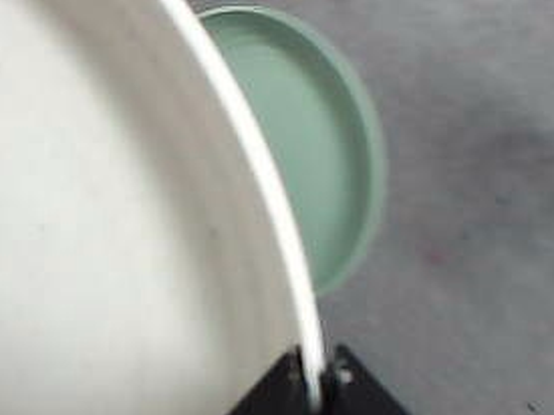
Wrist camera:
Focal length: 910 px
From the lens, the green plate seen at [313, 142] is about 581 mm away.
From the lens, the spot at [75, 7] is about 153 mm away.
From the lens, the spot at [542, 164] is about 777 mm away.
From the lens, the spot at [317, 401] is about 116 mm away.
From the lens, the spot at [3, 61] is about 159 mm away.
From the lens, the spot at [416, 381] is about 625 mm away.
